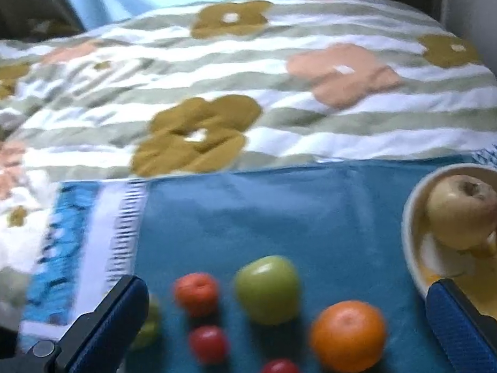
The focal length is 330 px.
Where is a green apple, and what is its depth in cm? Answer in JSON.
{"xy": [267, 288], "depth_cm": 23.5}
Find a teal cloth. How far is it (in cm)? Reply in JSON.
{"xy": [236, 222], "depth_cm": 32.5}
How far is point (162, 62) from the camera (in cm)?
85.7
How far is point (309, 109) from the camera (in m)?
0.71
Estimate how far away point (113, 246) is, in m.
0.30
